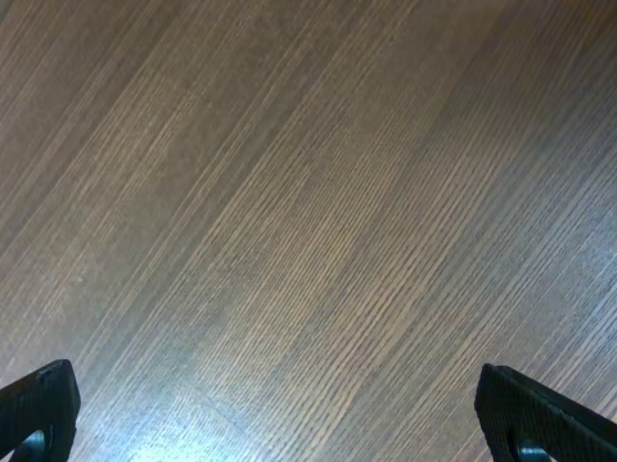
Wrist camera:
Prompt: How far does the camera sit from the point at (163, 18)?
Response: around 0.304 meters

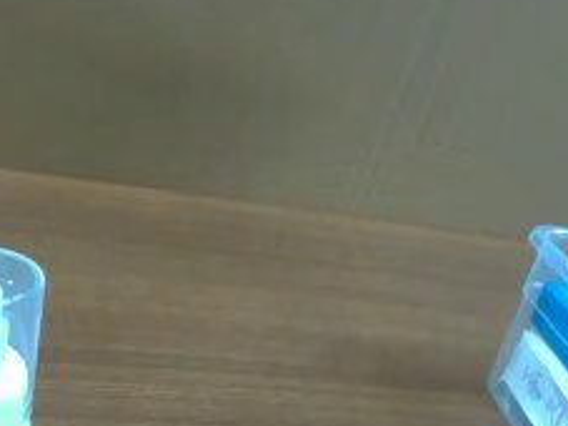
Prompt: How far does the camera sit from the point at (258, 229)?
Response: around 0.610 meters

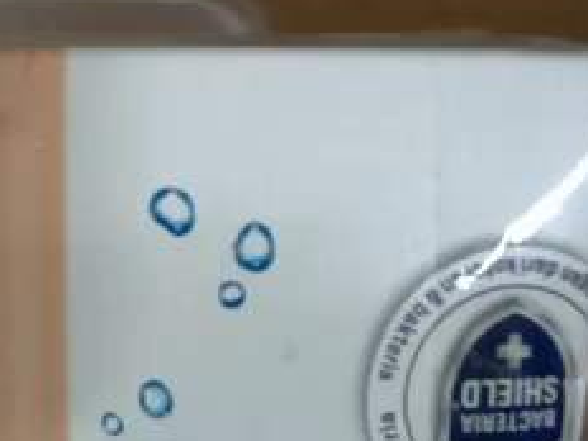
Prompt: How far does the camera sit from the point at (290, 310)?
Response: around 0.062 meters

